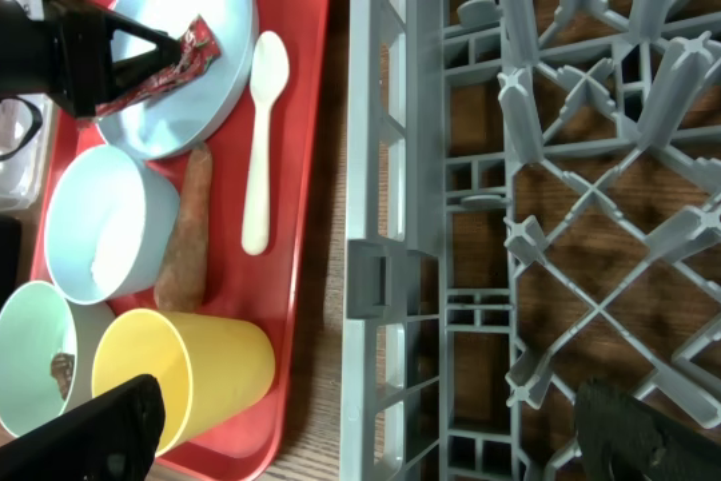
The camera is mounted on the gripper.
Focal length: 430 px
**remaining end effector advance to the red tray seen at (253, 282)? Give it in centimetres.**
19.0 cm.

**Is the red tray located on the left relative to the gripper in this image?**
Yes.

**Which side of the fingers is the bowl seen at (112, 211) on, and how far over? Give it in centimetres.**
Left by 21.5 cm.

**remaining end effector advance to the bowl seen at (112, 211)? Give it in centimetres.**
26.3 cm.

